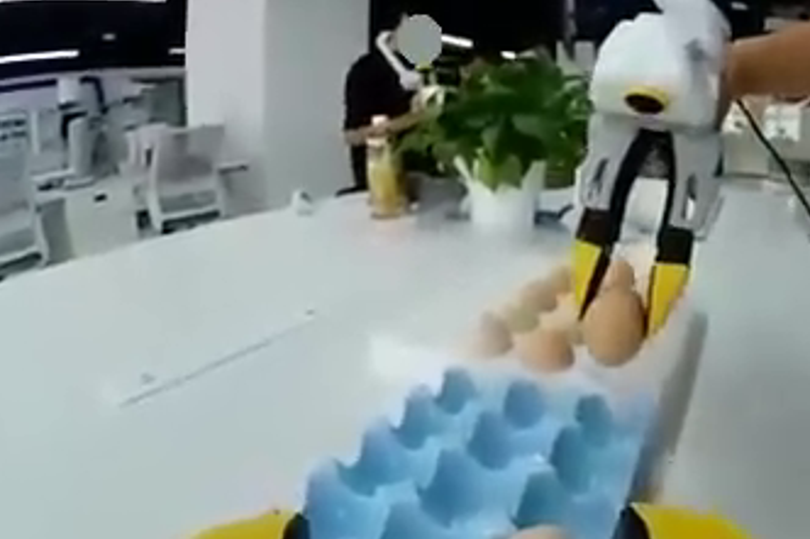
The tan egg at <616, 320> stays where it is. Does the smooth brown egg at <491, 337> need to be moved left or right to reach it?
right

Assess: is the tan egg at <616, 320> too wide for a finger spread of 5.9 centimeters?
no

